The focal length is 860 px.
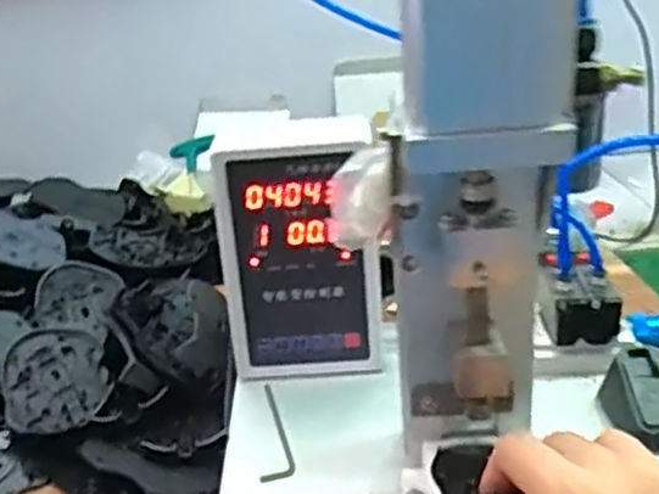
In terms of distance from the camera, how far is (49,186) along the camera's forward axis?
97.5 cm

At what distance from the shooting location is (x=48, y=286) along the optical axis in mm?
724

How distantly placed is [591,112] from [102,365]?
0.70 metres

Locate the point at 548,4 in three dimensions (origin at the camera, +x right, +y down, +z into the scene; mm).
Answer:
(90, -100, 356)

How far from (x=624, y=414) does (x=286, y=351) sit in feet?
0.76

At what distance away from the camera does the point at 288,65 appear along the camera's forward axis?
56.37 inches

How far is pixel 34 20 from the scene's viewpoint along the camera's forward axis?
4.068ft

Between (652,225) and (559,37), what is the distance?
2.086ft

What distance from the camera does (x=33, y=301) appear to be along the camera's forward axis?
0.72 metres

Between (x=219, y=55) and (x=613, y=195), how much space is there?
26.46 inches

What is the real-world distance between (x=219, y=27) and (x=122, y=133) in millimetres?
245

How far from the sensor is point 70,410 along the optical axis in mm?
607

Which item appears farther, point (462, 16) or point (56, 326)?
point (56, 326)

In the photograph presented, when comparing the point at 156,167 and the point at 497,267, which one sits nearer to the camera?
the point at 497,267

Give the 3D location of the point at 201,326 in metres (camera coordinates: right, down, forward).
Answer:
(-0.102, 0.063, 0.680)

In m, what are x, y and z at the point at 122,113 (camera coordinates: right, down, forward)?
(-0.345, -0.222, 1.423)

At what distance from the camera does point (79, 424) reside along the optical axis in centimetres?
59.3

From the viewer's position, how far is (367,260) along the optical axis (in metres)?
0.61

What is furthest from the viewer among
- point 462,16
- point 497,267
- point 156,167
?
point 156,167

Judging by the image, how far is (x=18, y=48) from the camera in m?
1.26

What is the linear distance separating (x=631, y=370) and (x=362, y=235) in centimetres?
23.2

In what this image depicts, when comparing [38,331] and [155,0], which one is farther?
[155,0]

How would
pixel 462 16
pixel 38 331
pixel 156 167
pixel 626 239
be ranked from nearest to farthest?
pixel 462 16
pixel 38 331
pixel 626 239
pixel 156 167
